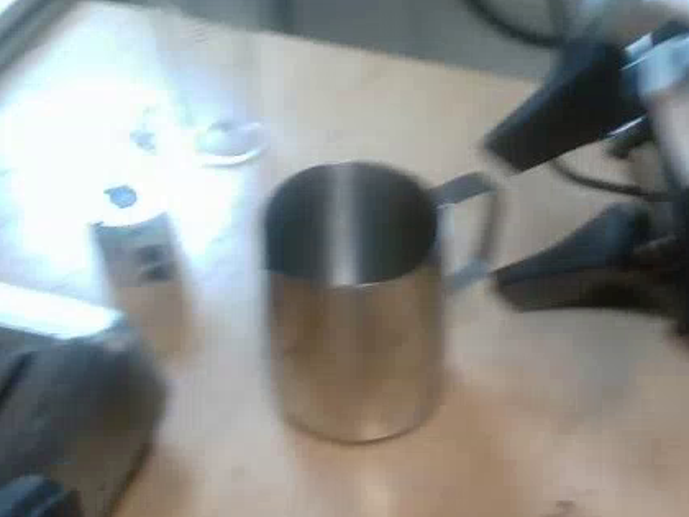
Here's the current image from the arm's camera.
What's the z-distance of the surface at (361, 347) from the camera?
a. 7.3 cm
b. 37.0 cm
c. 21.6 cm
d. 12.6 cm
b
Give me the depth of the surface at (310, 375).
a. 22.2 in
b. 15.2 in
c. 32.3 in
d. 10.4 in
b
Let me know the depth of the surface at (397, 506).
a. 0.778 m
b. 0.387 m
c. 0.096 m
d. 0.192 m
b
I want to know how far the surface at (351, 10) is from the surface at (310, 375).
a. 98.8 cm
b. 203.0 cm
a
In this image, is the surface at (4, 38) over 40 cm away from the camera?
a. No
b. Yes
b
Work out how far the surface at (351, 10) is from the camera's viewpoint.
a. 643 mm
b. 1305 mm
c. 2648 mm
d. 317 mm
b
